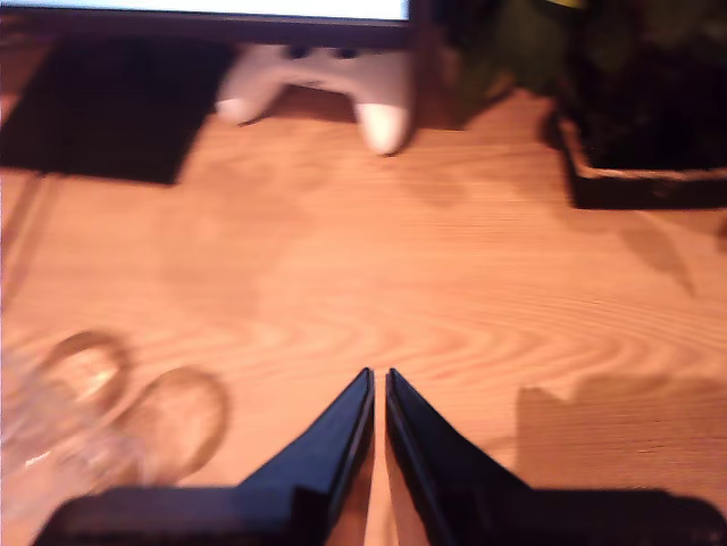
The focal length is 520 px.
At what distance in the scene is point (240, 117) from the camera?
1.424ft

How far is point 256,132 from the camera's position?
437mm

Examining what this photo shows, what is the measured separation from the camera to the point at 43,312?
0.362 m

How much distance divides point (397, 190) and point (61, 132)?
29.9 cm

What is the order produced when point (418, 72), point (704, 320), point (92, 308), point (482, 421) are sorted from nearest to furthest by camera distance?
1. point (482, 421)
2. point (704, 320)
3. point (92, 308)
4. point (418, 72)

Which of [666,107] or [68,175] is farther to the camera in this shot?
[68,175]

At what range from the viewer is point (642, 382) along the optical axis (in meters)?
0.303

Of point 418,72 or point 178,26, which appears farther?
point 418,72

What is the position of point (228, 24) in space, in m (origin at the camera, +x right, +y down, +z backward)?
(-0.087, -0.153, -0.320)

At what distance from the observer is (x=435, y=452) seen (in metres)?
0.088

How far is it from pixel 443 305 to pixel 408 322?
1.03 inches

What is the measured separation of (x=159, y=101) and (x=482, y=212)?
0.983 ft

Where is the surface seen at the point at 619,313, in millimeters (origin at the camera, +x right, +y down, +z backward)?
(157, 25, -327)

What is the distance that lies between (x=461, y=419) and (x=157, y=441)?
0.592ft

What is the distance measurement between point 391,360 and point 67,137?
0.345 meters

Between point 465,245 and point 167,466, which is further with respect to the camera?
point 465,245

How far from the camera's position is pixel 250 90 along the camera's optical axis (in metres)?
0.424

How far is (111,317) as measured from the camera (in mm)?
356

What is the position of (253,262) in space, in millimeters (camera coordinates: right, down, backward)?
(-83, -8, -370)

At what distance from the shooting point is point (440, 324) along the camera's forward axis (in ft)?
1.091

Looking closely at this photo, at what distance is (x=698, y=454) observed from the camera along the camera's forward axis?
0.281 meters

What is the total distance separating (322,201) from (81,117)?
24.1cm

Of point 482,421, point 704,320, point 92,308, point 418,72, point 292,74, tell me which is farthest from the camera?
point 418,72
